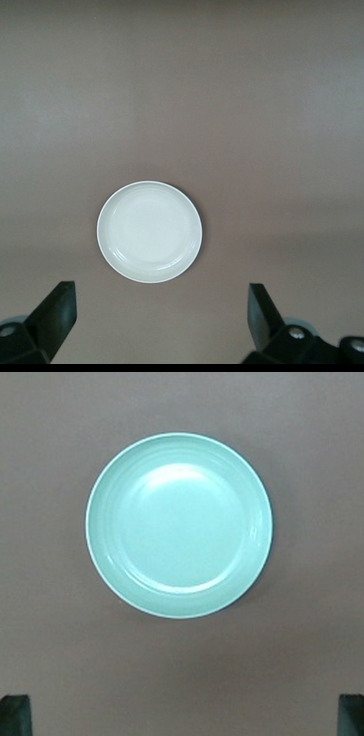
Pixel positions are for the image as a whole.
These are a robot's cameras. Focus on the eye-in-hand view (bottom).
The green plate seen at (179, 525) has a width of 0.20 m.
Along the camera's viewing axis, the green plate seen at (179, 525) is 0.57 m out.
